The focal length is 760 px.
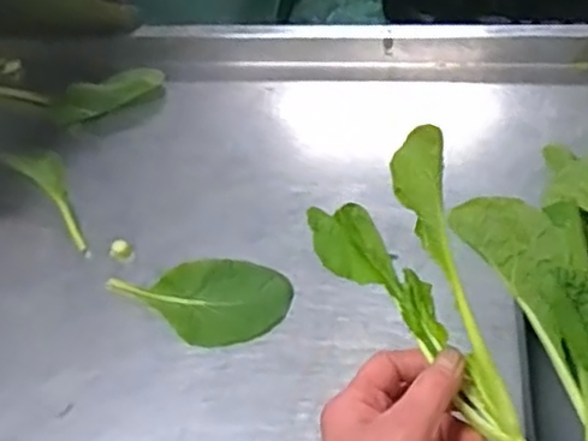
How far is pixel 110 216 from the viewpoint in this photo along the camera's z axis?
0.843m

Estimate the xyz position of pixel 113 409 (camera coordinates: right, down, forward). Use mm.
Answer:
(-153, 166, 686)

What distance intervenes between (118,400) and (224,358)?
0.096 meters

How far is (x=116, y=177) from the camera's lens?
2.907 feet

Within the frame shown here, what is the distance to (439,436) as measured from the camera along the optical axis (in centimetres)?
38.1

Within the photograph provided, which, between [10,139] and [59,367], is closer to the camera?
[59,367]

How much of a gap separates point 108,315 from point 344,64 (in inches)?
15.88

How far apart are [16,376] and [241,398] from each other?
212 mm

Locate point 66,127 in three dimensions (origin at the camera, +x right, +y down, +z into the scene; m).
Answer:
(-0.252, -0.103, 0.944)

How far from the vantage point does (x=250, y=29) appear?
3.264 feet

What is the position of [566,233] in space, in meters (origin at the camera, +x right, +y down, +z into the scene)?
(0.183, 0.008, 0.487)

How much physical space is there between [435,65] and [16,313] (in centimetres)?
52.7

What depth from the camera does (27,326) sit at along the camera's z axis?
2.519ft

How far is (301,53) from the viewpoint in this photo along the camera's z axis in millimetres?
950

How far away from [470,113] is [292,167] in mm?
207

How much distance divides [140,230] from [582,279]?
0.490 meters

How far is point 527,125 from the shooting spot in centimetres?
81.3

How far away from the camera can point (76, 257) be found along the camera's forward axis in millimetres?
808

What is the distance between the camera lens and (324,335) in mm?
685

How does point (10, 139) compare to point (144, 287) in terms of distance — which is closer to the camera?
point (144, 287)
